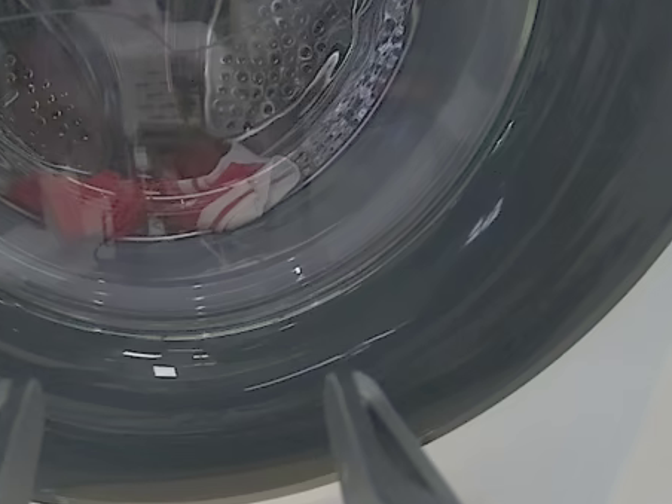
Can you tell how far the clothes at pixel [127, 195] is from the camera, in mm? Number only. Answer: 373
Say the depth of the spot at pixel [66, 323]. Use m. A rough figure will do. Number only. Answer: 0.35
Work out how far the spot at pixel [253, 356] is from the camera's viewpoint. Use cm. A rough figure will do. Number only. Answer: 36
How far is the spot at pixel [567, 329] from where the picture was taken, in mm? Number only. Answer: 368
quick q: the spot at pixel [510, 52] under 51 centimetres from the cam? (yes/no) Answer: Yes
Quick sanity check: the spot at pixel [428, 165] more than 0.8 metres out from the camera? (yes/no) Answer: No
